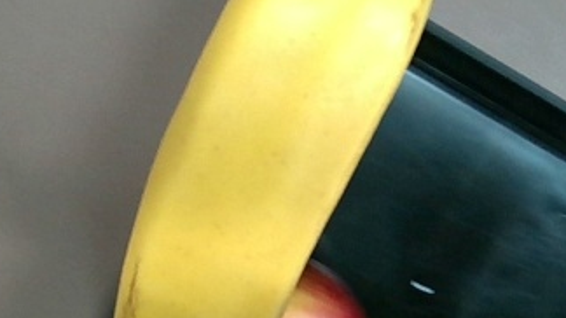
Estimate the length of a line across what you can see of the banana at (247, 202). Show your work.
True span ≈ 3.7 cm
Edge pixels: (150, 170), (322, 228)
Span in pixels = √((322 - 150)² + (228 - 170)²) = 182 px
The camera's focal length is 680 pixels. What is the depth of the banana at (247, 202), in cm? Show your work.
Depth = focal length × true span / span in pixels = 680 × 3.7 / 182 = 13.8 cm
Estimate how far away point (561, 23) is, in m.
0.35
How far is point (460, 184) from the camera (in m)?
0.37
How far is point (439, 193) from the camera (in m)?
0.37
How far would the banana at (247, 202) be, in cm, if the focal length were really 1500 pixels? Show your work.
Depth = focal length × true span / span in pixels = 1500 × 3.7 / 182 = 30.5 cm
